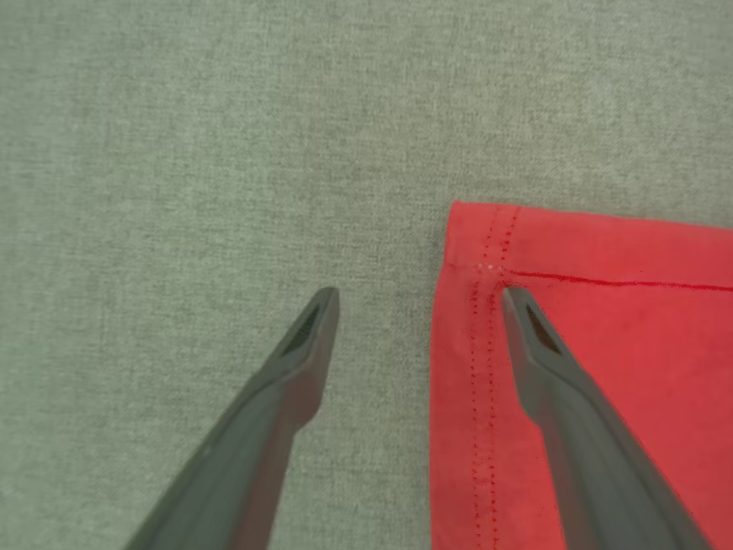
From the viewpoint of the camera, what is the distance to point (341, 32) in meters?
0.120

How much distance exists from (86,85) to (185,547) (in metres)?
0.133

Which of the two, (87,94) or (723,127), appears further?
(87,94)

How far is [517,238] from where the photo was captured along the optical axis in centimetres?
10.8

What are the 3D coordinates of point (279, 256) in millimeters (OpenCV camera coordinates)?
(-24, -5, 120)

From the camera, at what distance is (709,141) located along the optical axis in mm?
108

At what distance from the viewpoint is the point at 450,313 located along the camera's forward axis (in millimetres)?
110

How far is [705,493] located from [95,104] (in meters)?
0.212

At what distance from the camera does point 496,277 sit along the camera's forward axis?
0.108m

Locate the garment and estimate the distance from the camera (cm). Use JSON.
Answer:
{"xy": [721, 386], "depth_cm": 10.5}

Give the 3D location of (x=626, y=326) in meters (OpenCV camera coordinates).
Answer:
(0.072, 0.015, 0.107)

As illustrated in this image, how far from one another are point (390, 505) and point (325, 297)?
62mm

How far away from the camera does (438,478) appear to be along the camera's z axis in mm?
109

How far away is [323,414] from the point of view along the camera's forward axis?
0.386 ft

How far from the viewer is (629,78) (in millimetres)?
111

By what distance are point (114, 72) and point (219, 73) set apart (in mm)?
32
